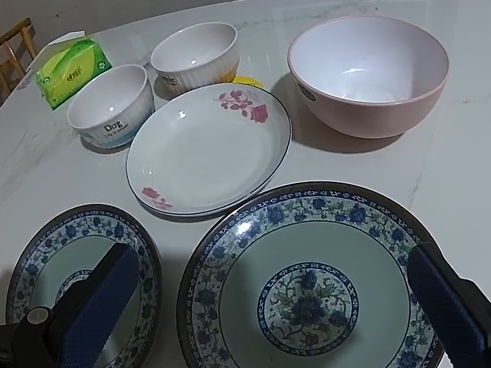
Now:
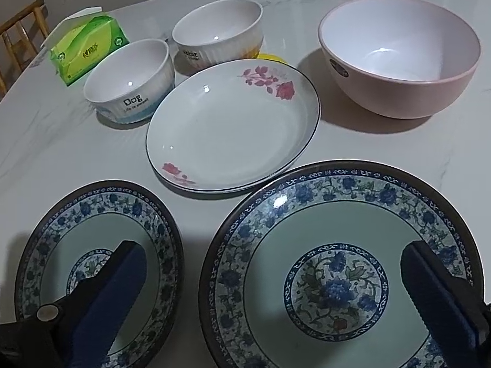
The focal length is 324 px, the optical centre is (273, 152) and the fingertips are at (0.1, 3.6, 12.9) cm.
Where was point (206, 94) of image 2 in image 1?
[182, 119]
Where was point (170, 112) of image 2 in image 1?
[149, 137]
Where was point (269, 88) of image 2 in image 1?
[244, 111]
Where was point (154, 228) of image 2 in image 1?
[135, 249]
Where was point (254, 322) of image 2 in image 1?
[230, 338]
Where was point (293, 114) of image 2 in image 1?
[267, 135]
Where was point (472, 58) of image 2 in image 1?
[441, 74]
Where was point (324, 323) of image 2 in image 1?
[297, 338]
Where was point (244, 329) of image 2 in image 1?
[220, 345]
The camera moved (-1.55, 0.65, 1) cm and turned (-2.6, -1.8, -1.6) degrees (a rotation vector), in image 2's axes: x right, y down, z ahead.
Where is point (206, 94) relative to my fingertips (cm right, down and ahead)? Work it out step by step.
Same point in image 1: (182, 119)
Lens distortion: too large to triangulate
Depth ≈ 35.6 cm
Right of the camera ≈ -7.6 cm
Down from the camera ≈ -6.6 cm
From the fingertips = (right, down, depth) - fingertips = (-7.6, -6.6, 35.6) - (0.1, 3.6, 12.9) = (-7.7, -10.2, 22.7) cm
Between the fingers? no
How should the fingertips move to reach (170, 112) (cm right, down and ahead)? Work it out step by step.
Same point in image 1: (149, 137)
Lens distortion: small
With the camera's turn undone = (149, 137) rotated by (2.6, 1.8, 1.6) degrees = (161, 119)
Parallax in x = 161 - 170 = -9 px, too small to triangulate
Depth ≈ 33.4 cm
Right of the camera ≈ -11.1 cm
Down from the camera ≈ -4.4 cm
From the fingertips = (right, down, depth) - fingertips = (-11.1, -4.4, 33.4) - (0.1, 3.6, 12.9) = (-11.2, -8.0, 20.5) cm
Between the fingers? no
